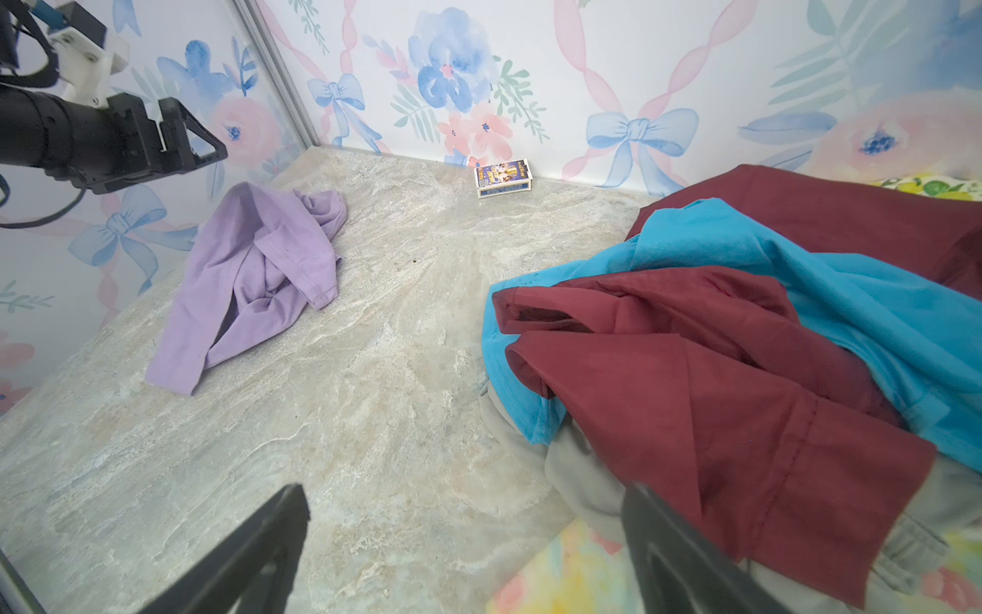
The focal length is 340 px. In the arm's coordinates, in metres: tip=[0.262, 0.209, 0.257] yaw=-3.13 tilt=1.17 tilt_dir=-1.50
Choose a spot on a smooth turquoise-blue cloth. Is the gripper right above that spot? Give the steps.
Smooth turquoise-blue cloth: pixel (867, 316)
Going straight down, the gripper lands at: (505, 576)
Gap right in the picture ≈ 0.278 m
Gap up in the picture ≈ 0.129 m
Picture right, in the arm's axes = (cos(yaw), sin(yaw)) = (cos(-3.13), sin(-3.13)) = (-1.000, -0.012)
Picture up, in the arm's axes = (-sin(yaw), cos(yaw)) = (0.012, -1.000)
Move = gap right · picture right + gap up · picture up = 0.278 · (-1.000, -0.012) + 0.129 · (0.012, -1.000) = (-0.276, -0.132) m
Target = tip + move = (0.262, 0.209) + (-0.276, -0.132) = (-0.014, 0.077) m
Distance to move = √((-0.276)² + (-0.132)²) = 0.306 m
Lined up (within 0.02 m)? 0.306 ≥ 0.02, so no
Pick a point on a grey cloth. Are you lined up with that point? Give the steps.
Grey cloth: pixel (584, 495)
Going straight down, the gripper lands at: (505, 576)
Gap right in the picture ≈ 0.067 m
Gap up in the picture ≈ 0.042 m
Picture right, in the arm's axes = (cos(yaw), sin(yaw)) = (cos(-3.13), sin(-3.13)) = (-1.000, -0.012)
Picture up, in the arm's axes = (-sin(yaw), cos(yaw)) = (0.012, -1.000)
Move = gap right · picture right + gap up · picture up = 0.067 · (-1.000, -0.012) + 0.042 · (0.012, -1.000) = (-0.066, -0.043) m
Target = tip + move = (0.262, 0.209) + (-0.066, -0.043) = (0.196, 0.166) m
Distance to move = √((-0.066)² + (-0.043)²) = 0.079 m
Lined up (within 0.02 m)? 0.079 ≥ 0.02, so no
